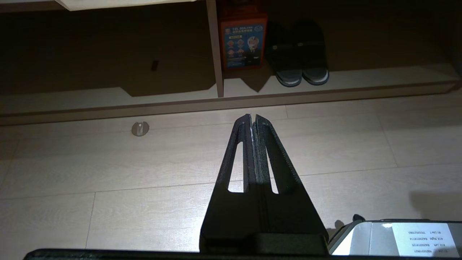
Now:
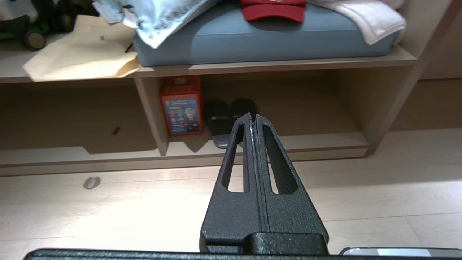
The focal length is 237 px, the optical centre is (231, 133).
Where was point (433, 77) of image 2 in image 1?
out of view
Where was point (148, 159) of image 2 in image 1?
[203, 101]
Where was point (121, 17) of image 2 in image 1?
out of view
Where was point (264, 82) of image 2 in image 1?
out of view
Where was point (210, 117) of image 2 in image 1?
[271, 47]
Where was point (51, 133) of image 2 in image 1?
[77, 70]
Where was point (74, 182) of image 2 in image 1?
[120, 128]
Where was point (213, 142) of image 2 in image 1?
[277, 78]
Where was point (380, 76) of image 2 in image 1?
out of view
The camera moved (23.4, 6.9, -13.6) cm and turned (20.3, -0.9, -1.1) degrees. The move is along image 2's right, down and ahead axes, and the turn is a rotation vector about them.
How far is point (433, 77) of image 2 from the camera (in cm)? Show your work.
Match in image 1: out of view, so can't triangulate
Depth by eye ≈ 128.4 cm
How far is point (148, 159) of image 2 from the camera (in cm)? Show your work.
Match in image 1: (203, 101)
Lens distortion: small
Corrected for the turn = (203, 101) rotated by (-20.3, 0.9, 1.1) degrees = (206, 185)
Disparity in x = 206 - 148 = 58 px
Pixels from centre = 206 - 231 = -25 px
Depth = (focal length * move right - pixels from centre * move ahead) / disparity = (237 * 23.4 - (-25) * (-13.6)) / 58 = (5545.8 - 340) / 58 = 5205.8 / 58 = 89.8 cm
